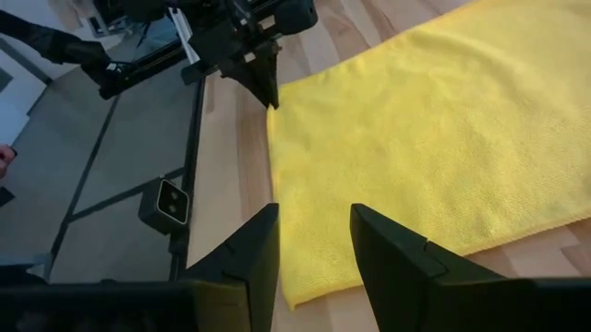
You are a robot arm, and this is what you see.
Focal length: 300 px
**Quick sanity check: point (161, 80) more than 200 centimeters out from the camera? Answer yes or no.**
Yes

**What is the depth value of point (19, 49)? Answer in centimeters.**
340.4 centimeters from the camera.

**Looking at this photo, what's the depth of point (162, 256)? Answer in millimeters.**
Maybe 1453 millimeters.

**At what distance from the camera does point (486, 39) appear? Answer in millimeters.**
Looks like 338 millimeters.

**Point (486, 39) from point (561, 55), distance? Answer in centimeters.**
They're about 7.5 centimeters apart.

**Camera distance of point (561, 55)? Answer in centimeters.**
Close to 28.6 centimeters.

